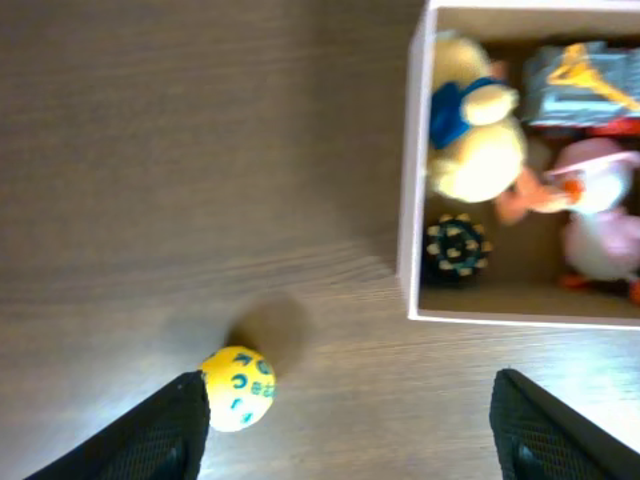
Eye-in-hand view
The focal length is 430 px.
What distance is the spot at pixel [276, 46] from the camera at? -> 34.7cm
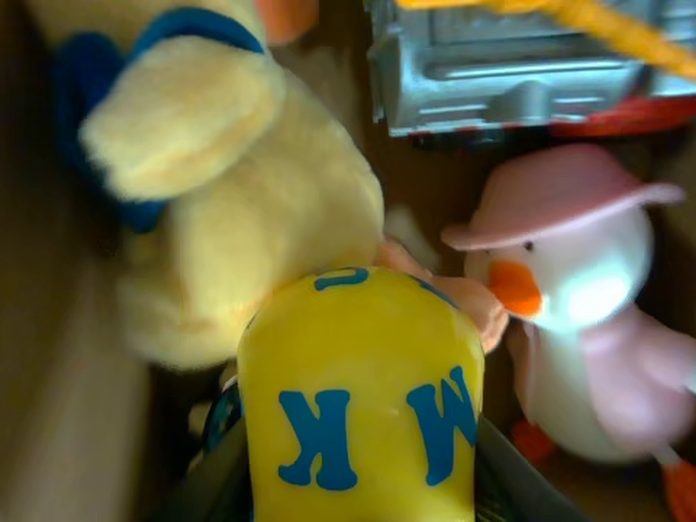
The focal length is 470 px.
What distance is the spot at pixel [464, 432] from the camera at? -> 7.1cm
